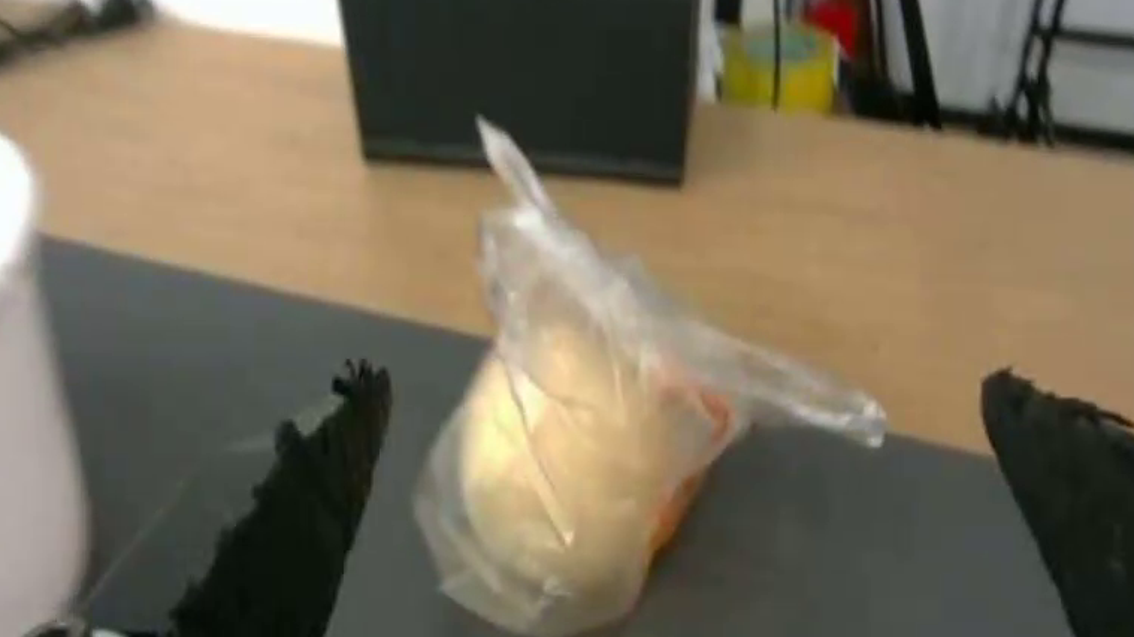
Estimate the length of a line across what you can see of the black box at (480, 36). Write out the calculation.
True span ≈ 19.7 cm
Edges: (344, 29), (695, 48)
Span in pixels = √((695 - 344)² + (48 - 29)²) = 352 px
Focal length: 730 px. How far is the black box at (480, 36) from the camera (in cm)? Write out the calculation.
Distance from the camera = focal length · true span / span in pixels = 730 · 19.7 / 352 = 40.9 cm
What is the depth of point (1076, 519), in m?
0.101
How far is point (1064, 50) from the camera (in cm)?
236.5
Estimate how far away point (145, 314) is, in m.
0.333
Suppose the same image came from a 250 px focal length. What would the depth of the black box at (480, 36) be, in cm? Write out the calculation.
Distance from the camera = focal length · true span / span in pixels = 250 · 19.7 / 352 = 14.0 cm
